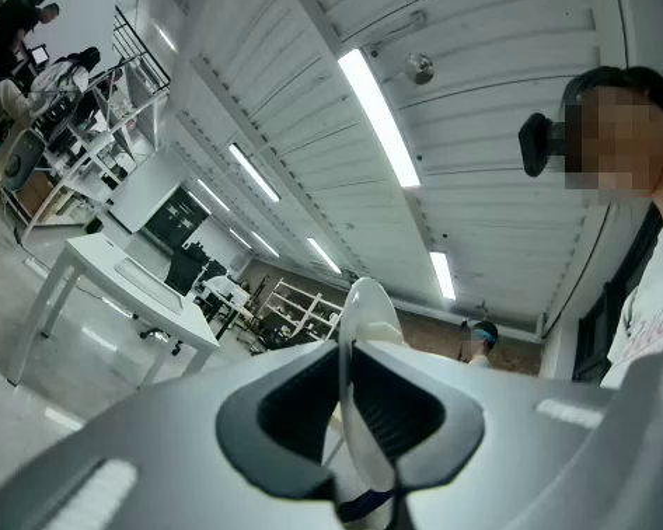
depth at pixel (x=526, y=295)	6.5 ft
measured depth of pixel (x=267, y=345)	11.5 ft
Distance (pixel (x=153, y=174), pixel (x=289, y=115))	14.0 ft
Distance (pixel (x=267, y=345), pixel (x=352, y=250))	7.2 ft
estimated depth of pixel (x=506, y=292)	7.1 ft
sensor-to-pixel (x=153, y=174) distance	12.6 ft
farther from viewpoint pixel (x=289, y=115) vs pixel (x=352, y=250)	pixel (x=352, y=250)
